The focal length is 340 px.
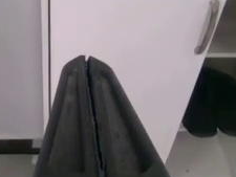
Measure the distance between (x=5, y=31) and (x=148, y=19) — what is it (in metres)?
0.387

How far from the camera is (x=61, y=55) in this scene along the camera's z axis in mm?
469

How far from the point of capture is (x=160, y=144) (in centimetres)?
64.9

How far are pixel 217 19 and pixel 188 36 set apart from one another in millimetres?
41

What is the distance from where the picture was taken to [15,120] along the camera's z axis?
0.905 meters

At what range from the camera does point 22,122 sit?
915 millimetres

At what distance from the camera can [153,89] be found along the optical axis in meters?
0.546

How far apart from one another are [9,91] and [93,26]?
1.523 ft

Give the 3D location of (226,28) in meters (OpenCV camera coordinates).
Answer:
(0.184, -0.105, 0.645)

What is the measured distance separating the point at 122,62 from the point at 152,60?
0.143 feet

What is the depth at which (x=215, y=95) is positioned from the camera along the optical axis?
2.549 feet

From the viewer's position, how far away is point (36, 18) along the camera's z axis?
2.340 ft

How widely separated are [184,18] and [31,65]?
0.434 meters

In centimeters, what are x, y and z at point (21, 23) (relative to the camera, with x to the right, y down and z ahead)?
(-20.7, -13.9, 71.2)

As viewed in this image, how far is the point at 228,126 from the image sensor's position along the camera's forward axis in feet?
2.405

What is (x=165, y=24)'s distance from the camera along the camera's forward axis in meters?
0.465

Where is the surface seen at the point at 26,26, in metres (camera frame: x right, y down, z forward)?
(-0.197, -0.133, 0.718)

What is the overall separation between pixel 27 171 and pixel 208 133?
1.681 ft
